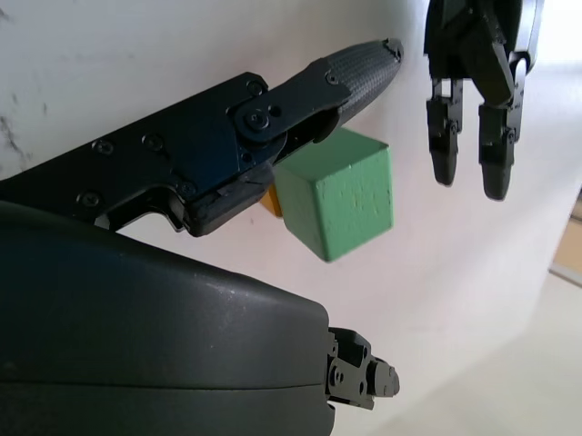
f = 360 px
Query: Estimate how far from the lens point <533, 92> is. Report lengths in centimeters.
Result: 44.6cm
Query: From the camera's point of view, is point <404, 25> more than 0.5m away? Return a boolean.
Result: false
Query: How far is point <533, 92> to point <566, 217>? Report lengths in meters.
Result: 0.326m
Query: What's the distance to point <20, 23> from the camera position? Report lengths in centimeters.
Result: 19.2cm
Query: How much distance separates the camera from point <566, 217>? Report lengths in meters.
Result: 0.651m
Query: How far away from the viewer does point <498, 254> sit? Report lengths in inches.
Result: 22.7in
